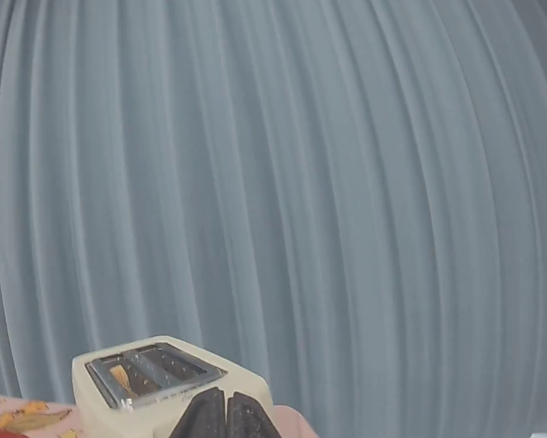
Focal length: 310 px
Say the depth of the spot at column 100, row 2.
Close to 100.9 cm.
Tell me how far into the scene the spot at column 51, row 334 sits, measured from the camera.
It's roughly 90.0 cm from the lens.
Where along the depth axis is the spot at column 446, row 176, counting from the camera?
About 91.1 cm.
